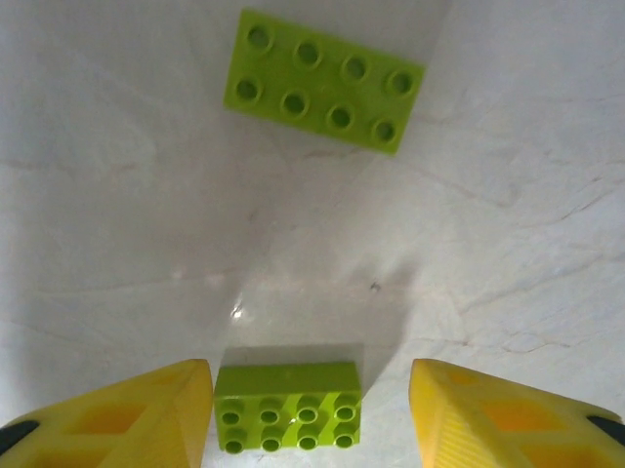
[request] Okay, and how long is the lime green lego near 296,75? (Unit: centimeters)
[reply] Approx. 6cm
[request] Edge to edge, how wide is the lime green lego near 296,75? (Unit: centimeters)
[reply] Approx. 3cm
